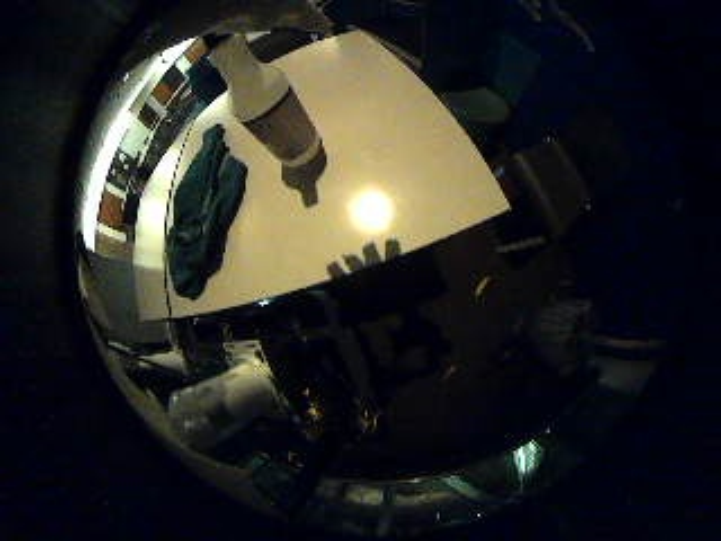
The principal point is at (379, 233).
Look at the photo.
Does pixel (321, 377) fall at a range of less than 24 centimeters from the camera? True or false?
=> false
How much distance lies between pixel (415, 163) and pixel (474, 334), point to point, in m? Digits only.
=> 1.13
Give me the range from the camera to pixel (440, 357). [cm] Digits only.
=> 85
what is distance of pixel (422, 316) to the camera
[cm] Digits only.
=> 93
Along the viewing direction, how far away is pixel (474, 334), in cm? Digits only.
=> 88
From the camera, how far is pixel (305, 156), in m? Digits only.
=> 0.24
